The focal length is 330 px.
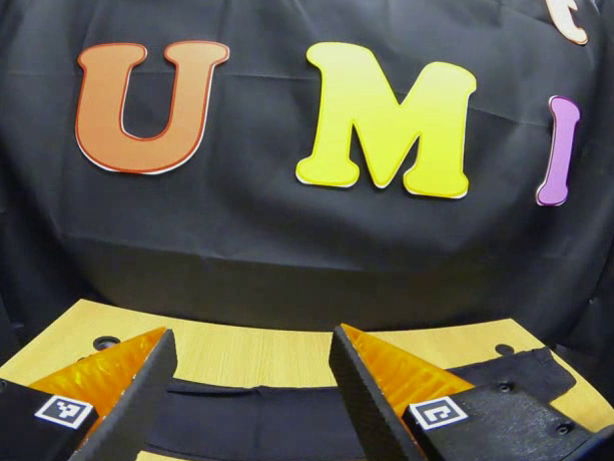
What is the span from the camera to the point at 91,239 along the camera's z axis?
54.4cm

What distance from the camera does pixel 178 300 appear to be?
607 mm

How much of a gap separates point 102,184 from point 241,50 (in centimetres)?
40.1

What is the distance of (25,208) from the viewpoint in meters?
0.52

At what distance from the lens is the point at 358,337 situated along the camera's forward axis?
0.14 meters

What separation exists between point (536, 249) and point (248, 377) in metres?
0.78

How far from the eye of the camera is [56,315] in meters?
0.62

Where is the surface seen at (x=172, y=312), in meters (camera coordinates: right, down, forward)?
(-0.277, 0.202, 0.618)

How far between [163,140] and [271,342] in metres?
0.49

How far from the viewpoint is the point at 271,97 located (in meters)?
0.52

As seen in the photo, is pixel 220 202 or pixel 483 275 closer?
pixel 220 202

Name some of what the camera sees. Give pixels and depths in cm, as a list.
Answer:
- jeans (243, 431): 35.7 cm

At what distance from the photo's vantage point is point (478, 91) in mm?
556

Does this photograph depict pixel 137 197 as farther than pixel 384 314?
No

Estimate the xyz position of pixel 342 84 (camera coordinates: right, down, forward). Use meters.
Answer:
(0.071, -0.294, 0.520)

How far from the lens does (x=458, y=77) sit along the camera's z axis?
53.9 cm

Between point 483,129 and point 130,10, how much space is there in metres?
0.82
